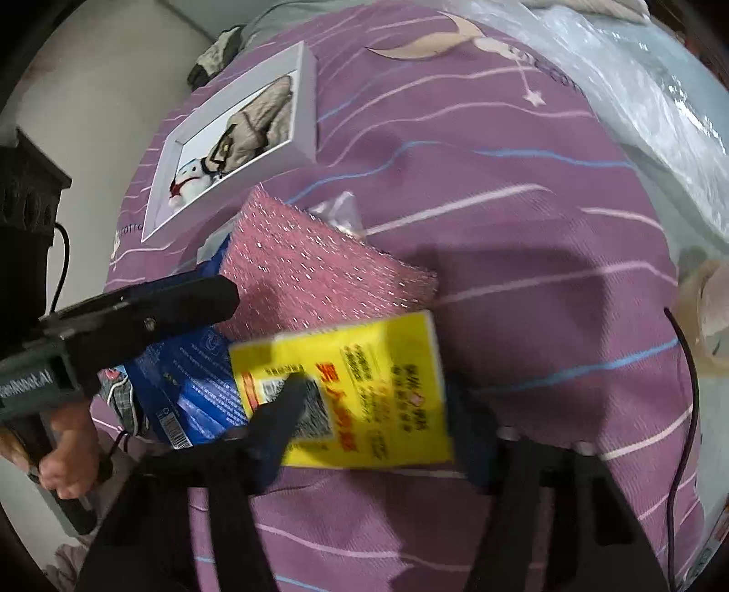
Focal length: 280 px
(1) Checking: how far is the surface at column 220, row 390 from my camera right now in inches?
Solution: ~5.4 inches
(2) please estimate depth for the yellow tissue pack at column 365, row 387
Measure in inches.
Solution: ~4.3 inches
(3) Range to the surface at column 327, row 487 in inches?
Solution: ~4.6 inches
(4) I want to know how far the surface at column 521, row 275 is from the camera. Measure in inches.
Solution: ~4.0 inches
(5) distance from camera to the surface at column 452, row 193 in inches?
Solution: ~4.6 inches
(6) If I'm looking through this camera, how far away is the surface at column 141, row 221 in inches?
Solution: ~11.8 inches
